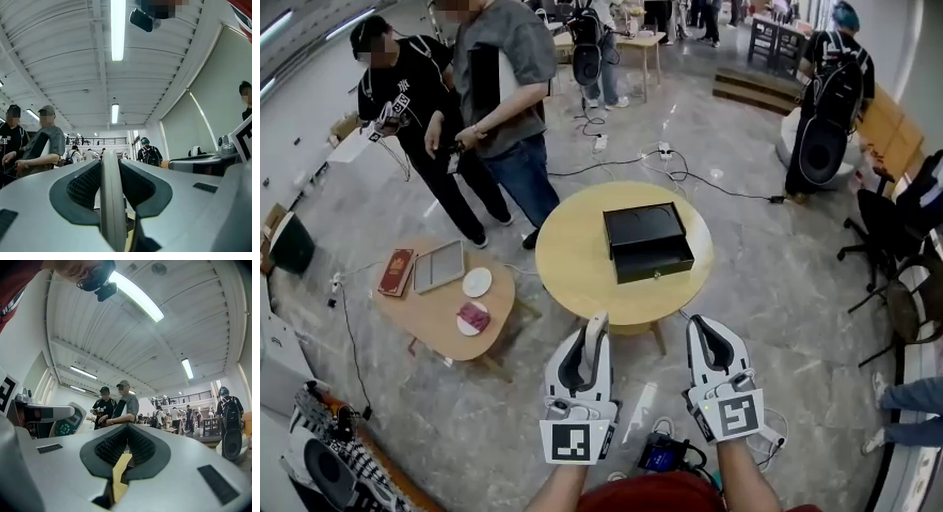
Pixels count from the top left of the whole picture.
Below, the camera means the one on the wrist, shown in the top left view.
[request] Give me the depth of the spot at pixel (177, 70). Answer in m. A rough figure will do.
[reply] Its depth is about 2.03 m.
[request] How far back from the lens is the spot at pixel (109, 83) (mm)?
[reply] I'd estimate 2131 mm.
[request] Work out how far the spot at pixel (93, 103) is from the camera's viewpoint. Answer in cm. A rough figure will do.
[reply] Depth: 273 cm.
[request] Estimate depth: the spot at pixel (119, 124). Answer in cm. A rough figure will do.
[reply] Around 449 cm.
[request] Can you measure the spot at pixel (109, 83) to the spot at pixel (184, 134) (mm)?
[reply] That's roughly 2779 mm.
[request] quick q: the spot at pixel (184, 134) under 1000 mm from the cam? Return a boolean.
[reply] False
